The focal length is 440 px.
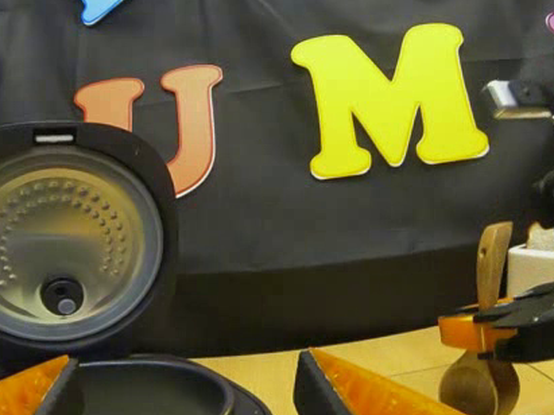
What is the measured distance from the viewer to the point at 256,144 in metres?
0.778

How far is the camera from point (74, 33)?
83.4cm

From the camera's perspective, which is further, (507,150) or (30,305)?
(507,150)

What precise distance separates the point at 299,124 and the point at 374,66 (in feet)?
0.620

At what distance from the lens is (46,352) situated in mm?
332

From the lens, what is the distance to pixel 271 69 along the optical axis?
0.774 meters

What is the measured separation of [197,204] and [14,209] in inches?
19.23

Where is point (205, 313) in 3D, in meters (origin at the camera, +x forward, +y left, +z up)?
(0.768, 0.127, -0.226)

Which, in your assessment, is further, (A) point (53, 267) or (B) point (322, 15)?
(B) point (322, 15)

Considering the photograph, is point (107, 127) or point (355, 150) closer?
point (107, 127)

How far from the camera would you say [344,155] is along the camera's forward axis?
756mm

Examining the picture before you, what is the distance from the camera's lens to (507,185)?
0.717 meters

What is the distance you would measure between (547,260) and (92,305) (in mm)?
657

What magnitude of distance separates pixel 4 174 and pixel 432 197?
2.199 feet

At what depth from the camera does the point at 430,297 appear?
2.503ft

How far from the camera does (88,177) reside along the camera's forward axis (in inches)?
12.96

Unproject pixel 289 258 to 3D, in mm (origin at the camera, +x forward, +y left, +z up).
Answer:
(767, -24, -104)

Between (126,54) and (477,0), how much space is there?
758 millimetres

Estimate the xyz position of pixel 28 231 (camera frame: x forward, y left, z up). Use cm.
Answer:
(31.7, 20.8, -2.6)

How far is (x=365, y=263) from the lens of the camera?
75.1cm

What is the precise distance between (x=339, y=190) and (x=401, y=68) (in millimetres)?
283
